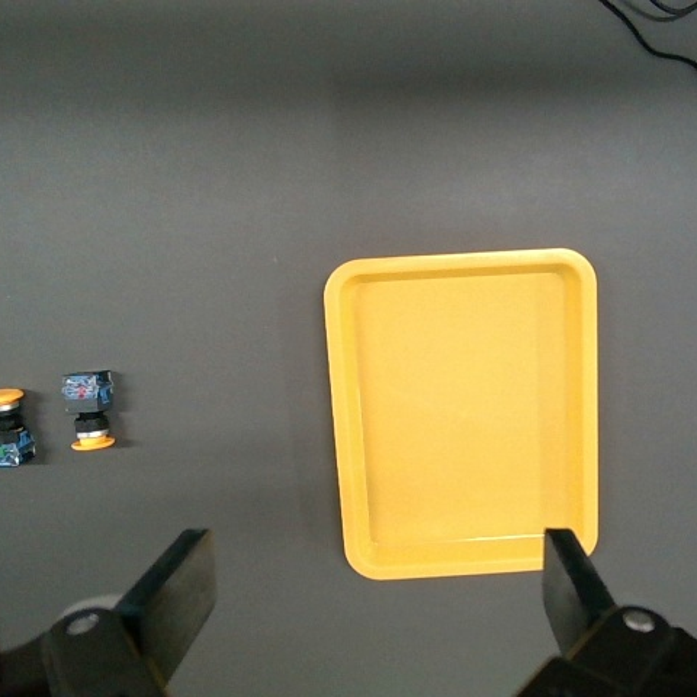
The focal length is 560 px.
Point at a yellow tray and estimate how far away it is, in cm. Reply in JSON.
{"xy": [463, 355], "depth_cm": 58.1}
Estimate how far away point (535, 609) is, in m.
0.627
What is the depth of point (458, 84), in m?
0.544
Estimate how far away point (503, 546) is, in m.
0.606
